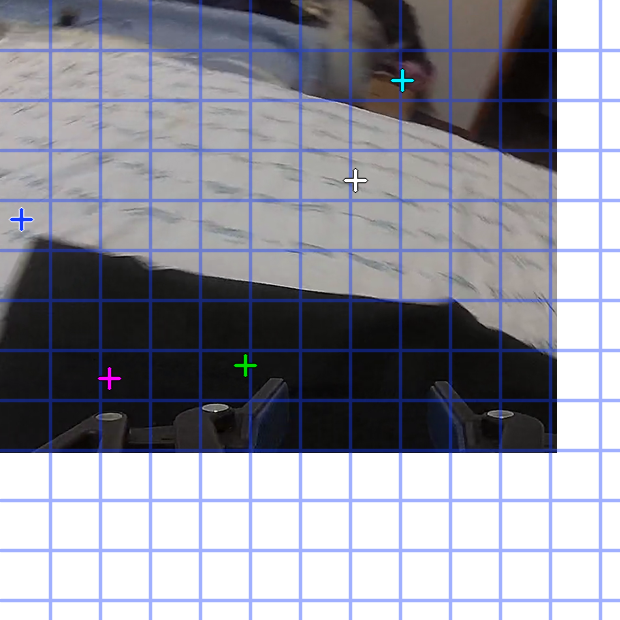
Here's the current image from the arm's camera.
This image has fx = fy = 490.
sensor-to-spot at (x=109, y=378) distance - 23.1 centimeters
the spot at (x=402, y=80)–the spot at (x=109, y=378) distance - 218.6 centimeters
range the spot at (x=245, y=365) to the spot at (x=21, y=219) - 21.4 centimeters
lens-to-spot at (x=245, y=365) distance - 26.3 centimeters
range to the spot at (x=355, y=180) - 50.9 centimeters
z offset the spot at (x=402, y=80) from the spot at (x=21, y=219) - 183.2 centimeters
